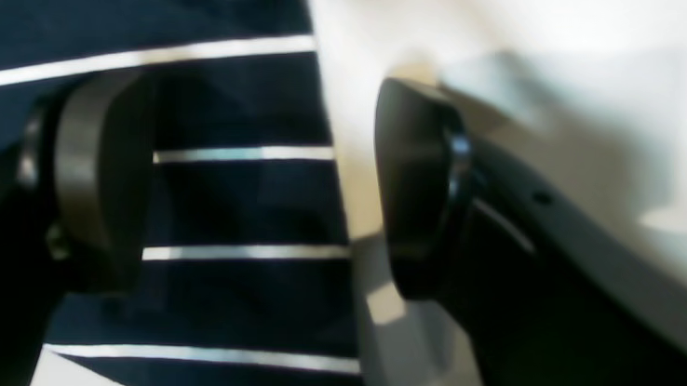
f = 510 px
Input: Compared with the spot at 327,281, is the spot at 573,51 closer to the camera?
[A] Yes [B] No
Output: A
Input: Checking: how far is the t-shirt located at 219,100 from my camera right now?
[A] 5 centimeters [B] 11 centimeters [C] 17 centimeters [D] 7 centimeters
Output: B
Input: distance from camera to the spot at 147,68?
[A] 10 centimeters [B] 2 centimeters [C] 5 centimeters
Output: A
